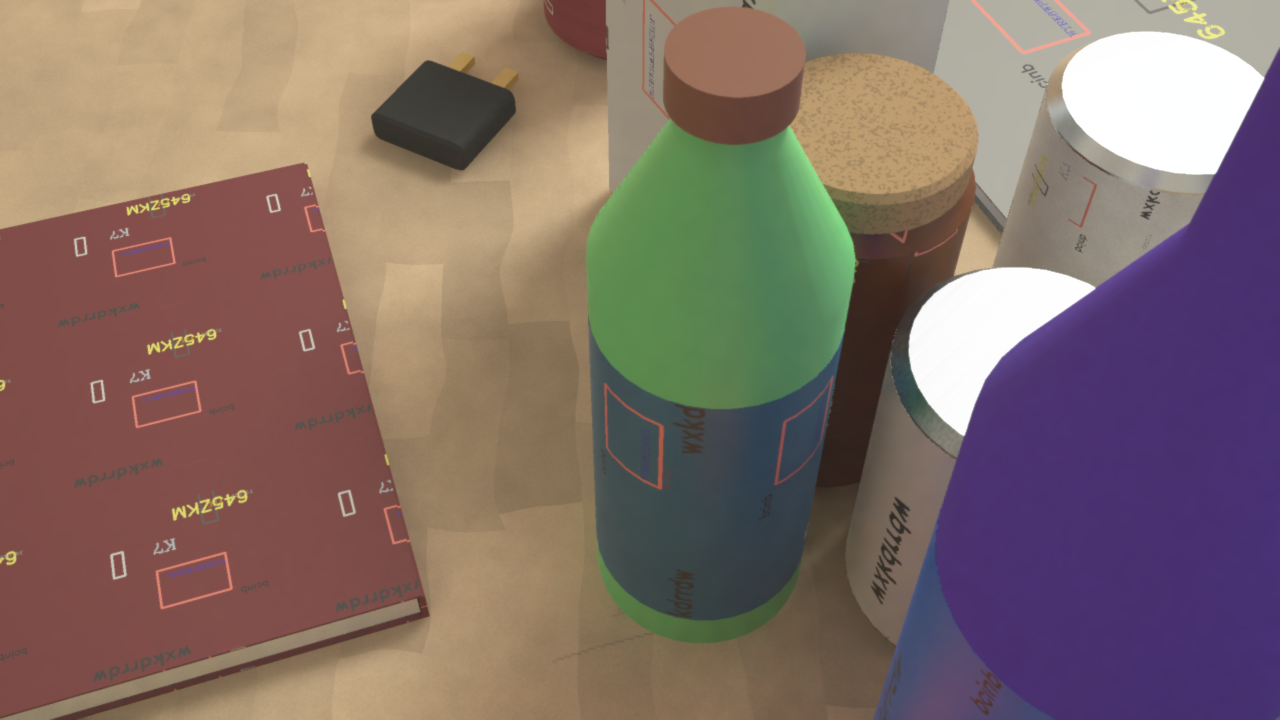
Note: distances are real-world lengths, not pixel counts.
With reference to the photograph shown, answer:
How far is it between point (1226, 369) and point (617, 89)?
334mm

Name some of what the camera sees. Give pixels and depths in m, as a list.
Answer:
- bottle (714, 338): 0.318 m

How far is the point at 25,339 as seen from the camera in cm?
48.8

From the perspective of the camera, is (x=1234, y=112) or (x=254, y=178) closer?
(x=1234, y=112)

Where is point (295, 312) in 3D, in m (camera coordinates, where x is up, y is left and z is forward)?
(0.017, 0.124, 0.497)

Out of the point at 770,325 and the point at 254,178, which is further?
the point at 254,178

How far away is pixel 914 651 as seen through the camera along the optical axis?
0.299 meters

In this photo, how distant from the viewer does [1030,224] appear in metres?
0.453

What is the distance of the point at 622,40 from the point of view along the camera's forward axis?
0.486 metres

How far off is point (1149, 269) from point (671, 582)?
0.215 m

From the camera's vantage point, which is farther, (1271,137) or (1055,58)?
(1055,58)

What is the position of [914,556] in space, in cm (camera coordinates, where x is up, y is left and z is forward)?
(-5.5, -7.7, 38.7)

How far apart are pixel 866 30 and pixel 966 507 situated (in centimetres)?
20.3

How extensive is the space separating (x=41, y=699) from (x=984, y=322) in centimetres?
29.0

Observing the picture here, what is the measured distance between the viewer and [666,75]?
0.960 feet

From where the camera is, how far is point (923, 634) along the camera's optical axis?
290mm

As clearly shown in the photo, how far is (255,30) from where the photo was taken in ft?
2.032

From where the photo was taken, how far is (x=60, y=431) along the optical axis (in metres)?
0.463
